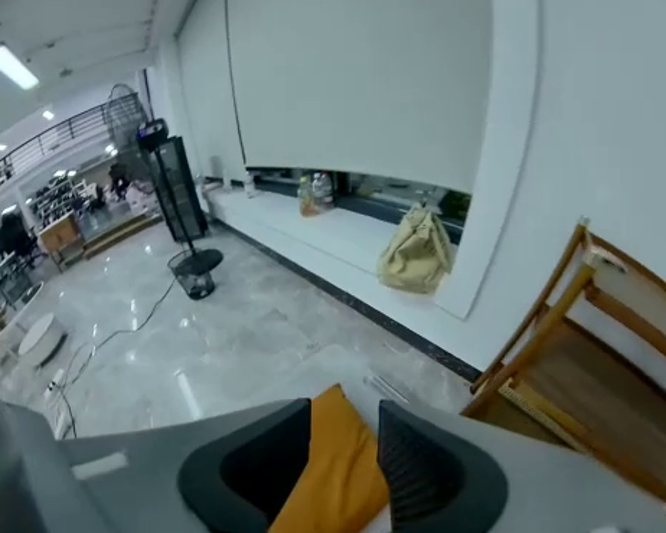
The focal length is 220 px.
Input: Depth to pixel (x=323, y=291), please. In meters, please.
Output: Its depth is about 1.289 meters.
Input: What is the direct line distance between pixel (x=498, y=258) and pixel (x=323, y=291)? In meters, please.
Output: About 0.949 meters, straight-line.
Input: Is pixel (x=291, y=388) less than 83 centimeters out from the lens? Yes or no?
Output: Yes
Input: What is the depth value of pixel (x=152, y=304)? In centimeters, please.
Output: Somewhere near 133.2 centimeters.
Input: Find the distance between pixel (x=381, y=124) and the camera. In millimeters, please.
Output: Depth: 786 millimeters.
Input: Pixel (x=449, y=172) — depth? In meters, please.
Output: About 0.680 meters from the camera.
